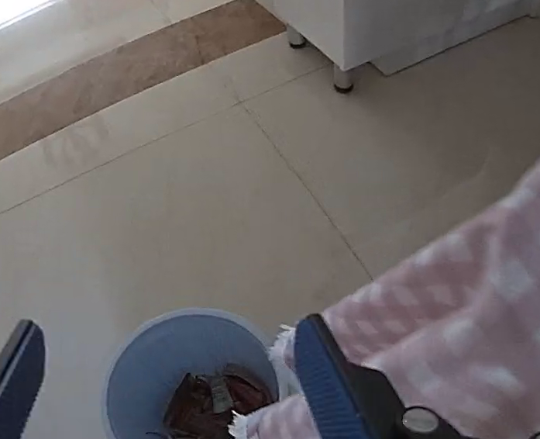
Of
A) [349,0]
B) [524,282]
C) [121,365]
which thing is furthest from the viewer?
[349,0]

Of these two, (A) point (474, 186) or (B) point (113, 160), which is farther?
(B) point (113, 160)

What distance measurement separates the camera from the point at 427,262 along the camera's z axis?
0.203 meters

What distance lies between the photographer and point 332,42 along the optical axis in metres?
1.126

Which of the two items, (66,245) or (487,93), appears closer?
(66,245)

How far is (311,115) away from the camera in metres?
1.172

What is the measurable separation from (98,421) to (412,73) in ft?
3.747

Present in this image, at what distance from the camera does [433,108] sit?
1165 mm

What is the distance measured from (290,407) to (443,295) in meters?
0.114

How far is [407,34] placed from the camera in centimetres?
115.2

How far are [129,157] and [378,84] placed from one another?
678 mm

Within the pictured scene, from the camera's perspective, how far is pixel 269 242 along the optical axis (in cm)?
98.1

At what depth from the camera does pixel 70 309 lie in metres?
0.911

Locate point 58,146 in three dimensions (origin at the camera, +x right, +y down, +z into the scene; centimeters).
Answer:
(-56.2, -19.8, 117.9)

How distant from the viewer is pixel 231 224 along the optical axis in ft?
3.313

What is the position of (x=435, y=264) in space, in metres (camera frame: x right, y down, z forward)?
(0.072, 0.019, 0.196)

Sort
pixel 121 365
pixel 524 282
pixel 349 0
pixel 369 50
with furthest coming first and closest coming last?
pixel 369 50
pixel 349 0
pixel 121 365
pixel 524 282

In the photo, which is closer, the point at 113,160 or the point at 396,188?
the point at 396,188

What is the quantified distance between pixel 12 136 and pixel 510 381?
1388 millimetres

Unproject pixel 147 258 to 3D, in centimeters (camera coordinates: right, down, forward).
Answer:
(-25.4, 8.3, 97.5)

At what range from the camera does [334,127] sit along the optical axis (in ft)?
3.758

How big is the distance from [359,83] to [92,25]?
38.04 inches

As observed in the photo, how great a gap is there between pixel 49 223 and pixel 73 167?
0.567ft
